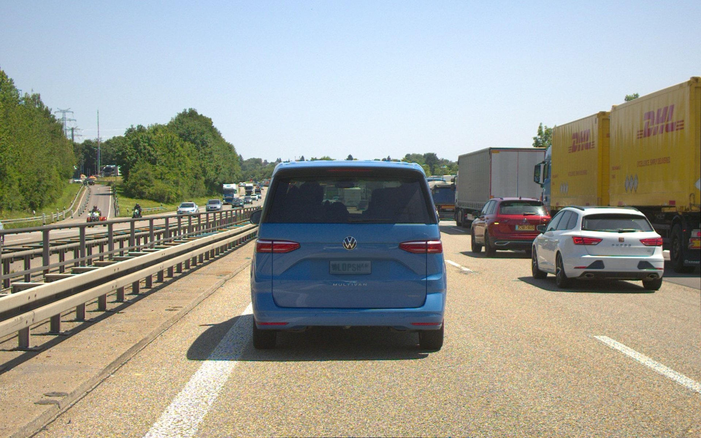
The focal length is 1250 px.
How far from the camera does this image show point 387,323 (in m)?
11.3

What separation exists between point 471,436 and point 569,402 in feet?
5.51

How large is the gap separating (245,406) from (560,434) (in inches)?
91.9

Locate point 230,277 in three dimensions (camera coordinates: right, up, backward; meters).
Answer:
(-2.05, -1.10, -21.82)

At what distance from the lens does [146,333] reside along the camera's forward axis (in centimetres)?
1297

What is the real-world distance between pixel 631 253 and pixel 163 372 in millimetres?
11517

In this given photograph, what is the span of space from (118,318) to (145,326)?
0.92 metres

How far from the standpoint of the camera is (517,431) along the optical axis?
8.07 meters

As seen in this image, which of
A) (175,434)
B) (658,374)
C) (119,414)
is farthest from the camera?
(658,374)

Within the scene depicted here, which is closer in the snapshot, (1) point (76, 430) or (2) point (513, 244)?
(1) point (76, 430)

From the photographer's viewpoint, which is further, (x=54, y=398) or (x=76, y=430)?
(x=54, y=398)

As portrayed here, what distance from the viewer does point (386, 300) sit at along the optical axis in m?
11.4

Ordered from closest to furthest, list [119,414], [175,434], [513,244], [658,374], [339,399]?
[175,434], [119,414], [339,399], [658,374], [513,244]

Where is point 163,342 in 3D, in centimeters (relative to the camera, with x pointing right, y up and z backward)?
(-190, -131, -1282)

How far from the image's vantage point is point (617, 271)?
20.3m

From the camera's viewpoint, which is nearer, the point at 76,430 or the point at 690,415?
the point at 76,430

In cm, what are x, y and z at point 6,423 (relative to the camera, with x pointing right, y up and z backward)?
(-213, -130, -782)

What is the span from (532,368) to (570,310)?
6.04m

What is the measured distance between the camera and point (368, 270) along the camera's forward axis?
1146 centimetres

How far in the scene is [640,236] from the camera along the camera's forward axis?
2037 centimetres

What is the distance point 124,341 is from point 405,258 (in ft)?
9.82

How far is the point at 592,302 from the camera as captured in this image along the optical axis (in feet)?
60.5

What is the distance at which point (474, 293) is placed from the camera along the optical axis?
777 inches
